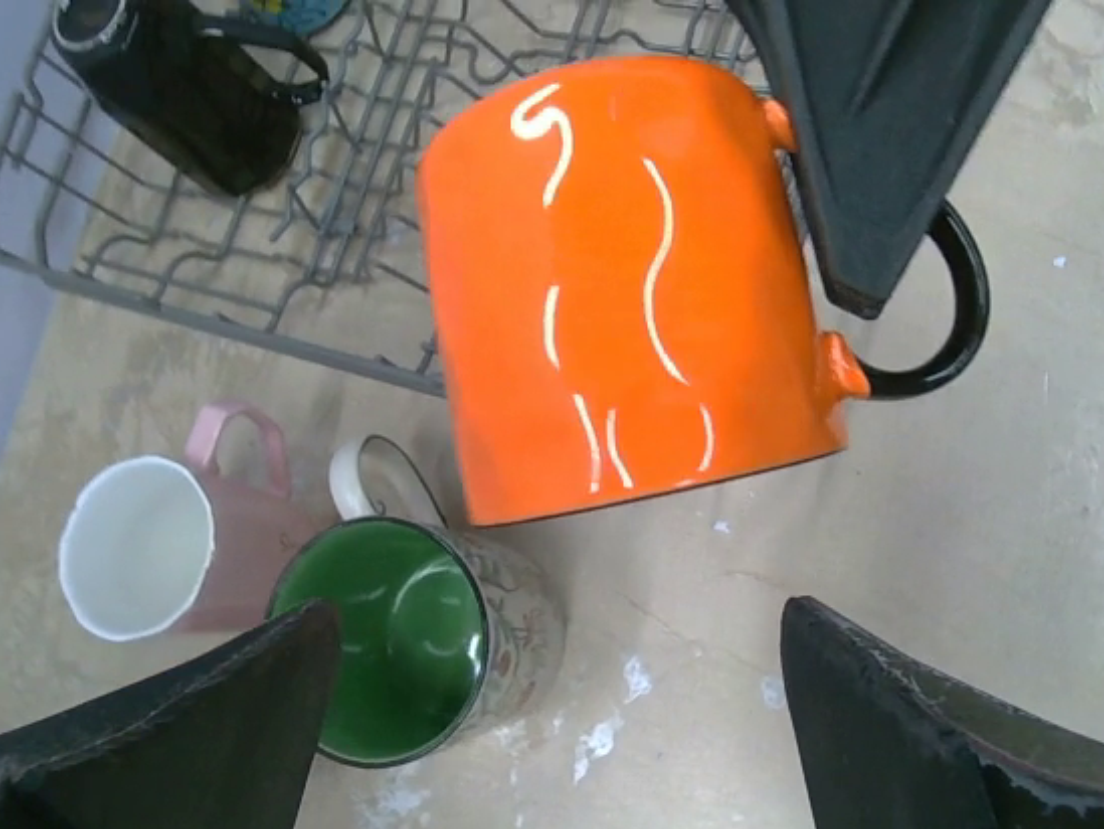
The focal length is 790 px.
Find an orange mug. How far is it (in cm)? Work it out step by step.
Pixel: (634, 347)
Edge pixels: (662, 57), (742, 474)
Apparent size = √((742 - 662)² + (474 - 57)²) = 425 px
Real size ≈ 7.9 cm
Depth = focal length · real size / apparent size = 790 · 7.9 / 425 = 14.7 cm
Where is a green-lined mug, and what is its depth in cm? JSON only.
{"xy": [451, 618], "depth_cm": 41.9}
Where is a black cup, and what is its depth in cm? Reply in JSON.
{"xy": [169, 71], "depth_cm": 41.1}
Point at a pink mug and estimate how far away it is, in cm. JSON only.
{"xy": [173, 544], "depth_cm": 37.6}
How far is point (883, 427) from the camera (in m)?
0.390
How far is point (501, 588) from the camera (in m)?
0.333
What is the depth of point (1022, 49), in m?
0.143
